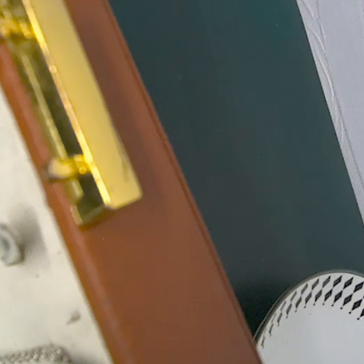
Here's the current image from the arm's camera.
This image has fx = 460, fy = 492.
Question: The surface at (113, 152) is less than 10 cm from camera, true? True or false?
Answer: true

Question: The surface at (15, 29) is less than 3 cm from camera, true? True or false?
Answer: false

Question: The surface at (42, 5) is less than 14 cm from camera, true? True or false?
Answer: true

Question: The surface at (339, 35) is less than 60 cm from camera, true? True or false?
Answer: true

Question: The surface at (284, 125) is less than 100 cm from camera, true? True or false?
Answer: true

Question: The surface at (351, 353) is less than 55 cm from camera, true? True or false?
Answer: true

